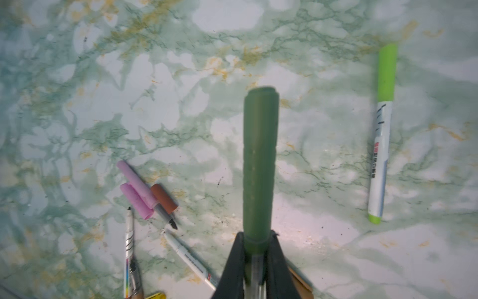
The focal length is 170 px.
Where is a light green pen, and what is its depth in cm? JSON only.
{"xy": [387, 54], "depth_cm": 13.5}
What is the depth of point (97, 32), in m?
0.240
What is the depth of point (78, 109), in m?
0.260
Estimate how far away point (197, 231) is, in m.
0.210
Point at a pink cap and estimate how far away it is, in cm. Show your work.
Location: (145, 212)
Endpoints: (122, 184), (150, 216)
Size in the image = sqrt((150 - 122)**2 + (216 - 184)**2) = 43 px
Actual size ~ 5.8 cm
Distance = focal length * actual size / size in the image = 170 * 5.8 / 43 = 22.9 cm
